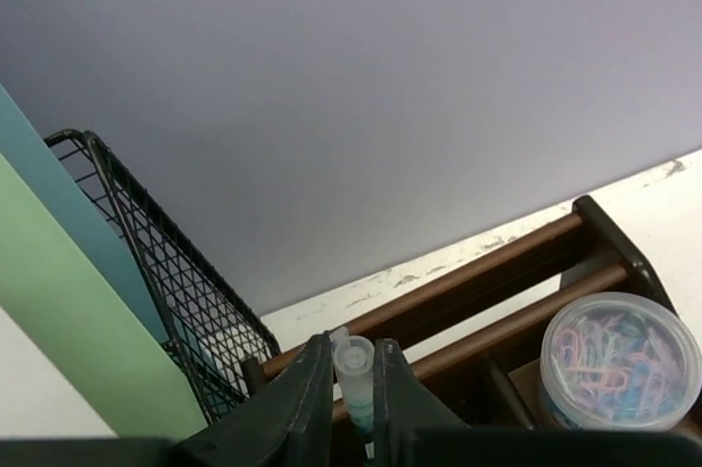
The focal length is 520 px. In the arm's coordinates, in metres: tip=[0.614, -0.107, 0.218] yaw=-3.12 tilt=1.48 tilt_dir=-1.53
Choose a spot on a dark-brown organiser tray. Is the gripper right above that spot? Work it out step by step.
Dark-brown organiser tray: at (584, 247)
Going straight down, the gripper lands at: (353, 349)
Gap right in the picture ≈ 0.091 m
Gap up in the picture ≈ 0.087 m
Picture right, in the arm's axes = (cos(yaw), sin(yaw)) = (cos(-3.12), sin(-3.12)) = (-1.000, -0.022)
Picture up, in the arm's axes = (-sin(yaw), cos(yaw)) = (0.022, -1.000)
Move = gap right * picture right + gap up * picture up = 0.091 * (-1.000, -0.022) + 0.087 * (0.022, -1.000) = (-0.089, -0.089) m
Target = tip + move = (0.614, -0.107) + (-0.089, -0.089) = (0.525, -0.196) m
Length of the move = sqrt((-0.089)^2 + (-0.089)^2) = 0.126 m
Lined up (within 0.02 m)? 0.126 >= 0.02, so no
